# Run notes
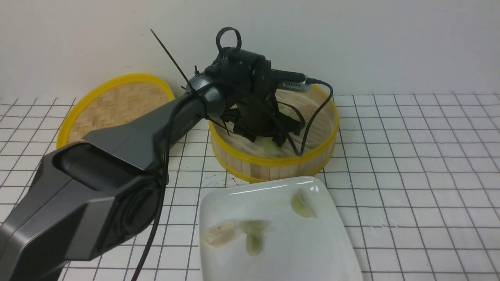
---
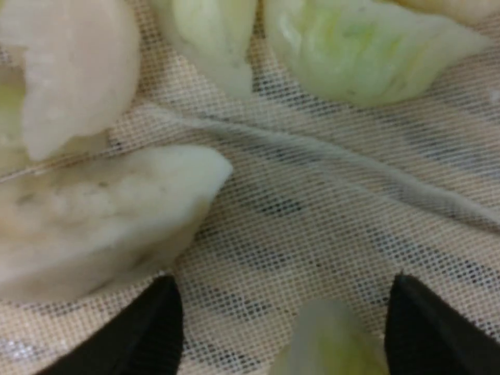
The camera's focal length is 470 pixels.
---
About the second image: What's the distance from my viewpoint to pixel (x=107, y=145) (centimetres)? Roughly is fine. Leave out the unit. 12
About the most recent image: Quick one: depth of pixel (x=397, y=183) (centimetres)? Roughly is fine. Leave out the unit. 13
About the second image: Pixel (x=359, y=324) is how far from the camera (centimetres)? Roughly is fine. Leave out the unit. 12
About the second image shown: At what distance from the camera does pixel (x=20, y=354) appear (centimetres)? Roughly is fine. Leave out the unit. 13
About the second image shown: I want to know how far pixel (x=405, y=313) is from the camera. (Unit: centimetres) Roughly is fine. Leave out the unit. 10
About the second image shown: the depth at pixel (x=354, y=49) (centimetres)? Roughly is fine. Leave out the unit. 10
